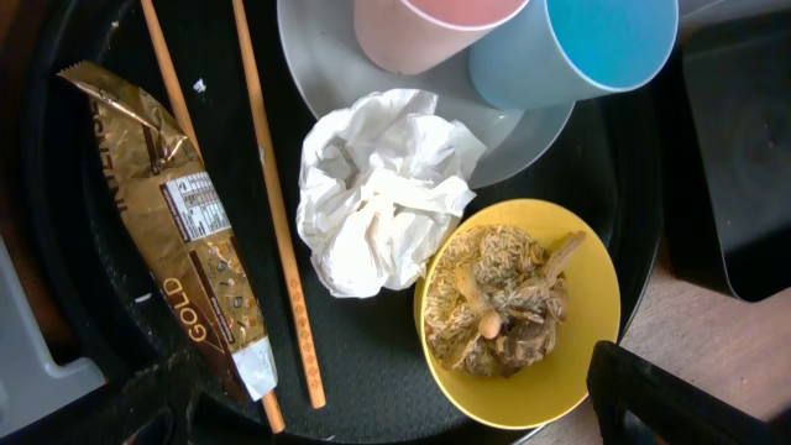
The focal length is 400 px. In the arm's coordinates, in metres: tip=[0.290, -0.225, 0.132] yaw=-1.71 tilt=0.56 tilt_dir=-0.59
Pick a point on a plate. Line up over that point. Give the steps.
Plate: at (336, 74)
Spot straight below the gripper: (335, 297)
Gap right in the picture ≈ 0.000 m
Gap up in the picture ≈ 0.121 m
Picture right, in the arm's axes = (cos(yaw), sin(yaw)) = (cos(-1.71), sin(-1.71)) = (-0.139, -0.990)
Picture up, in the arm's axes = (-sin(yaw), cos(yaw)) = (0.990, -0.139)
Move = gap right × picture right + gap up × picture up = 0.000 × (-0.139, -0.990) + 0.121 × (0.990, -0.139) = (0.120, -0.017) m
Goal = tip + move = (0.290, -0.225) + (0.120, -0.017) = (0.410, -0.242) m
Length of the move = √(0.120² + (-0.017)²) = 0.121 m
Lined up to begin with (within 0.02 m)? 0.121 ≥ 0.02, so no
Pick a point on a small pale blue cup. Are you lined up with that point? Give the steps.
Small pale blue cup: at (577, 50)
Spot straight below the gripper: (335, 297)
Gap right in the picture ≈ 0.115 m
Gap up in the picture ≈ 0.127 m
Picture right, in the arm's axes = (cos(yaw), sin(yaw)) = (cos(-1.71), sin(-1.71)) = (-0.139, -0.990)
Picture up, in the arm's axes = (-sin(yaw), cos(yaw)) = (0.990, -0.139)
Move = gap right × picture right + gap up × picture up = 0.115 × (-0.139, -0.990) + 0.127 × (0.990, -0.139) = (0.110, -0.132) m
Goal = tip + move = (0.290, -0.225) + (0.110, -0.132) = (0.400, -0.357) m
Length of the move = √(0.110² + (-0.132)²) = 0.172 m
Lined up (within 0.02 m)? 0.172 ≥ 0.02, so no
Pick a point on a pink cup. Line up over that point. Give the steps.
Pink cup: at (413, 31)
Spot straight below the gripper: (335, 297)
Gap right in the picture ≈ 0.024 m
Gap up in the picture ≈ 0.116 m
Picture right, in the arm's axes = (cos(yaw), sin(yaw)) = (cos(-1.71), sin(-1.71)) = (-0.139, -0.990)
Picture up, in the arm's axes = (-sin(yaw), cos(yaw)) = (0.990, -0.139)
Move = gap right × picture right + gap up × picture up = 0.024 × (-0.139, -0.990) + 0.116 × (0.990, -0.139) = (0.112, -0.040) m
Goal = tip + move = (0.290, -0.225) + (0.112, -0.040) = (0.402, -0.265) m
Length of the move = √(0.112² + (-0.040)²) = 0.119 m
Lined up to begin with (within 0.02 m)? 0.119 ≥ 0.02, so no
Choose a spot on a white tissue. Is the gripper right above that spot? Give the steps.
White tissue: at (391, 156)
Spot straight below the gripper: (335, 297)
Gap right in the picture ≈ 0.020 m
Gap up in the picture ≈ 0.067 m
Picture right, in the arm's axes = (cos(yaw), sin(yaw)) = (cos(-1.71), sin(-1.71)) = (-0.139, -0.990)
Picture up, in the arm's axes = (-sin(yaw), cos(yaw)) = (0.990, -0.139)
Move = gap right × picture right + gap up × picture up = 0.020 × (-0.139, -0.990) + 0.067 × (0.990, -0.139) = (0.064, -0.029) m
Goal = tip + move = (0.290, -0.225) + (0.064, -0.029) = (0.354, -0.254) m
Length of the move = √(0.064² + (-0.029)²) = 0.070 m
Lined up (within 0.02 m)? 0.070 ≥ 0.02, so no
